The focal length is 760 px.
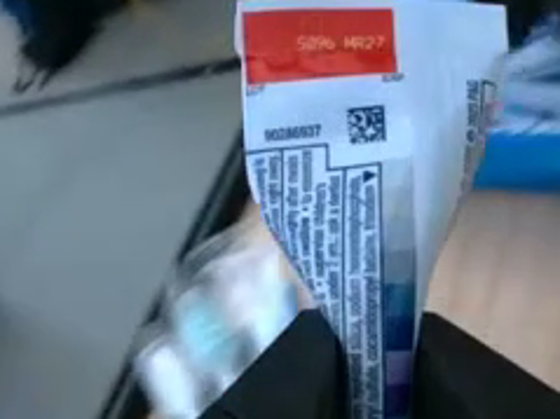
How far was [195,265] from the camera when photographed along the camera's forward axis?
32.5 centimetres

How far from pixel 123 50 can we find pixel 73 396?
1.673m

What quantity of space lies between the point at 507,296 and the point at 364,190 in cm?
24.4

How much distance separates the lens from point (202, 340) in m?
0.314

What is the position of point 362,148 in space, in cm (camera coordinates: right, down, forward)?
(1.1, -0.8, 9.7)

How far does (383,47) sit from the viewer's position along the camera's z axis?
98 millimetres

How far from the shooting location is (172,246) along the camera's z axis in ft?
7.110

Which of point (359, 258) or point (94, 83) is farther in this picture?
point (94, 83)

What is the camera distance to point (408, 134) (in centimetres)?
9.8

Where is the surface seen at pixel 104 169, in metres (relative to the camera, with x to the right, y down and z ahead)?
(-0.621, -0.141, 2.715)

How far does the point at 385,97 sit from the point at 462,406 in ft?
0.134

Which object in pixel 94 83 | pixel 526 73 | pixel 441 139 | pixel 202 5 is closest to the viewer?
pixel 441 139

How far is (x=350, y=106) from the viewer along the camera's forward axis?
3.84 inches

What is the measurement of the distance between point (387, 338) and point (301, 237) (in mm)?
17

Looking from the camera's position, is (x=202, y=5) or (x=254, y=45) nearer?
(x=254, y=45)

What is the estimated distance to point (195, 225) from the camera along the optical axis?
0.470m

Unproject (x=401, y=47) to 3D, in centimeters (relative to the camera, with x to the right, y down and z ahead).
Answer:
(1.6, -2.1, 9.9)

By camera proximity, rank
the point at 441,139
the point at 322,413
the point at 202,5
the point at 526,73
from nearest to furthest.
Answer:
the point at 322,413, the point at 441,139, the point at 526,73, the point at 202,5

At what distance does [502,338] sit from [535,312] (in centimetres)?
1.7

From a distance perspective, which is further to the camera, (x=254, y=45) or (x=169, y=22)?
(x=169, y=22)

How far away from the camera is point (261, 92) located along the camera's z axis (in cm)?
10.1

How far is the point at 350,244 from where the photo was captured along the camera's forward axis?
9.6cm

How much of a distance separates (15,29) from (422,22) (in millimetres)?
4491
